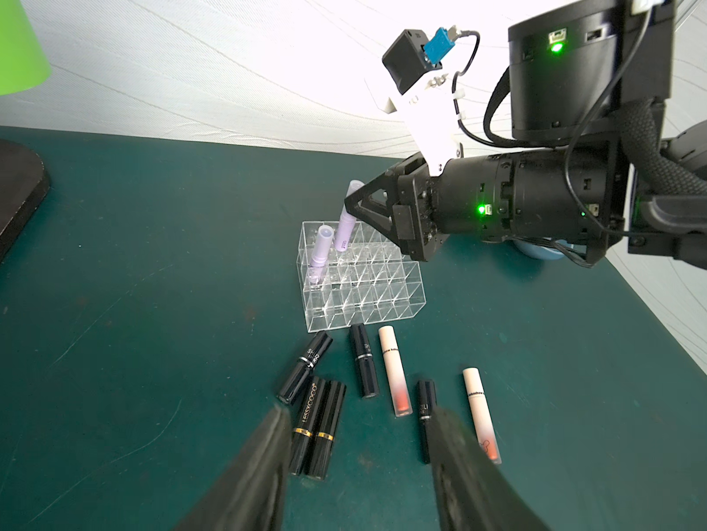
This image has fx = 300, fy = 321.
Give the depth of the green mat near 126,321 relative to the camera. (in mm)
~301 mm.
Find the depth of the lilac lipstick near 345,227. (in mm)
~294 mm.
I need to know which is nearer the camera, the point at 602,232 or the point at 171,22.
The point at 602,232.
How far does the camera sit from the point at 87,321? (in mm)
~292 mm.
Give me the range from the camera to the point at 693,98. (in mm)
~487 mm.
